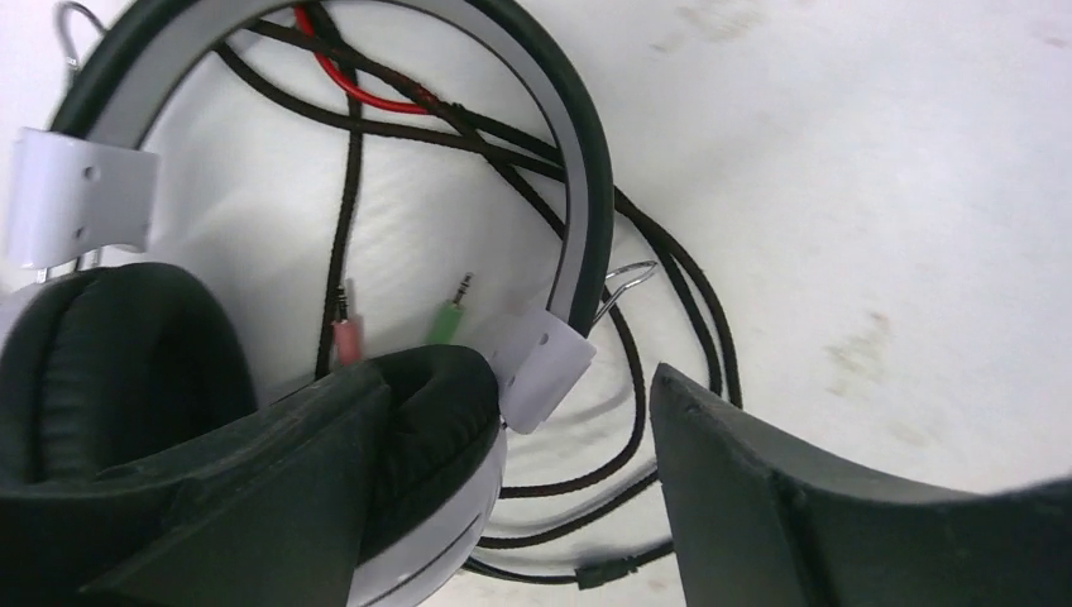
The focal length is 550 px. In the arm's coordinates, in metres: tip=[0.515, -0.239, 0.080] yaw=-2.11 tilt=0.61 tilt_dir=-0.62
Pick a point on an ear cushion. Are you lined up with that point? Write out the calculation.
Ear cushion: at (113, 368)
Where the gripper would land if lowered straight down: (513, 349)
Offset right in the picture: about -0.099 m
Offset up in the picture: about 0.007 m (measured parallel to the ground, though from here the point appears below the landing spot)
Picture right, in the arm's axes = (cos(yaw), sin(yaw)) = (cos(-2.11), sin(-2.11)) = (-0.513, -0.858)
Picture up, in the arm's axes = (-sin(yaw), cos(yaw)) = (0.858, -0.513)
Move = offset right * picture right + offset up * picture up = -0.099 * (-0.513, -0.858) + 0.007 * (0.858, -0.513) = (0.057, 0.081) m
Target = tip + move = (0.515, -0.239) + (0.057, 0.081) = (0.572, -0.158) m
Length of the move = sqrt(0.057^2 + 0.081^2) = 0.099 m
Lined up (within 0.02 m)? 0.099 >= 0.02, so no
